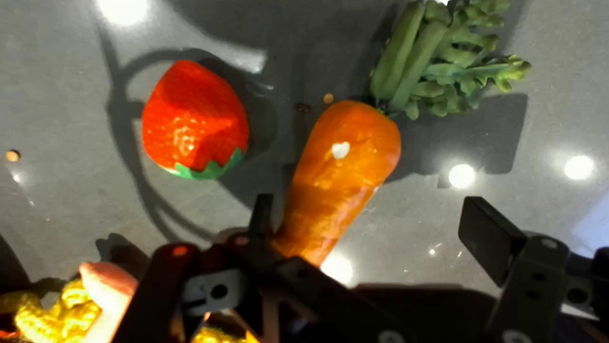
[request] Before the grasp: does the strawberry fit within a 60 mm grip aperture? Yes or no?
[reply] yes
